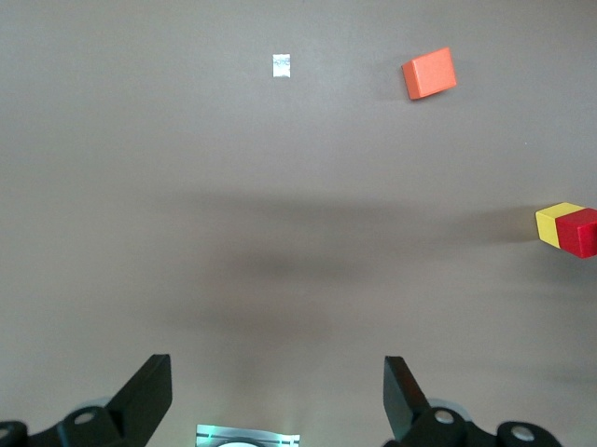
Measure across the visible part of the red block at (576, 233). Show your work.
Real size ≈ 6.2 cm
Edges: (576, 211), (576, 254)
Size in pixels = 254 - 211 = 43 px
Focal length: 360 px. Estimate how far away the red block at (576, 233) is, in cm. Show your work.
Distance = focal length × real size / size in pixels = 360 × 6.2 / 43 = 51.9 cm
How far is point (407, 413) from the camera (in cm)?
11.6
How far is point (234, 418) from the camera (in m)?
0.679
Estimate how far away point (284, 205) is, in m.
0.562
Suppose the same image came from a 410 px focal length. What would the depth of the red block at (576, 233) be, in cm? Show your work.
Distance = focal length × real size / size in pixels = 410 × 6.2 / 43 = 59.1 cm
